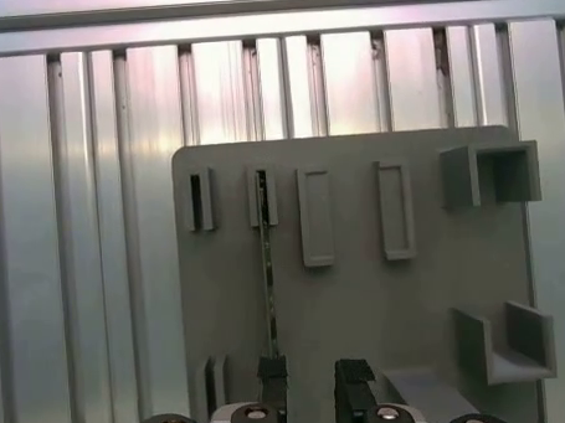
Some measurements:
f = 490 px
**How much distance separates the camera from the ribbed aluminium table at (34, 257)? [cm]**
29.2 cm

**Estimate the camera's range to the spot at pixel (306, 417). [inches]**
11.5 in

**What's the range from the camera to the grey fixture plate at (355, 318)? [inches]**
11.6 in

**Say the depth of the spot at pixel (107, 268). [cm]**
29.5 cm

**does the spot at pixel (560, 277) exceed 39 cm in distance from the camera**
nope

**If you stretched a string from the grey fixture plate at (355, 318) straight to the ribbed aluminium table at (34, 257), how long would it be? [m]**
0.195 m

